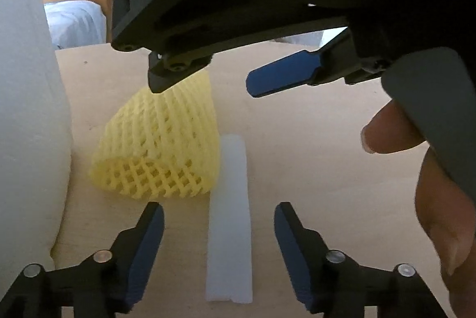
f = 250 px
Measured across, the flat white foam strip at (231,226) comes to 1 in.
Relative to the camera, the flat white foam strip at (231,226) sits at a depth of 6 in.
